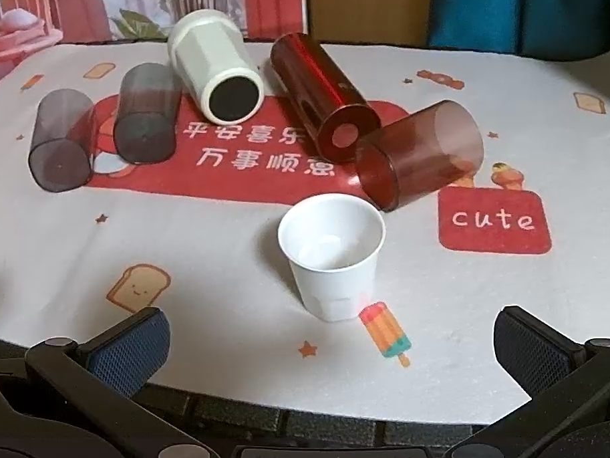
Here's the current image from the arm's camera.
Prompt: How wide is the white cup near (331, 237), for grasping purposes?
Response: The width across the white cup near (331, 237) works out to 6.2 cm.

